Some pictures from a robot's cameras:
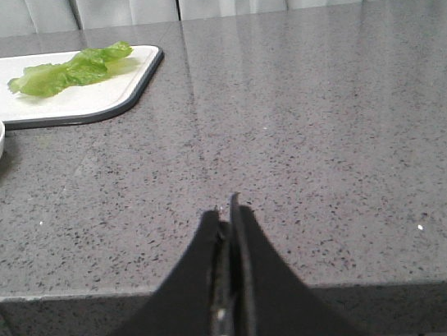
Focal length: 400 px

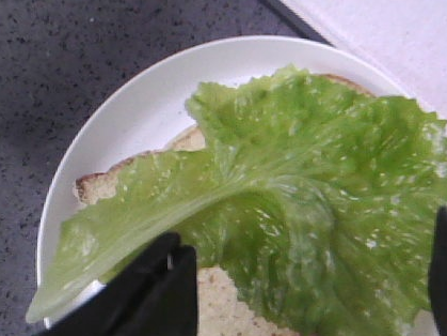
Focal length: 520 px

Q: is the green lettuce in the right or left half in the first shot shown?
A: Left
